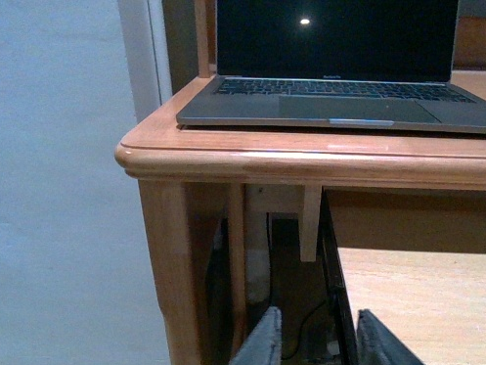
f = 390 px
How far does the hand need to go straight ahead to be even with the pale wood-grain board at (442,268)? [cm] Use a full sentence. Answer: Along where the gripper points, the separation between its tips and the pale wood-grain board at (442,268) is 17.8 centimeters.
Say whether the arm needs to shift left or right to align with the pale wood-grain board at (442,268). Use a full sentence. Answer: For alignment with the pale wood-grain board at (442,268), the direction of travel is right.
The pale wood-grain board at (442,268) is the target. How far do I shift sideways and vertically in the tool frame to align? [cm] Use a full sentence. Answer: The sideways and vertical offset from the gripper's axis to the pale wood-grain board at (442,268) is 11.8 centimeters to the right and 10.4 centimeters down.
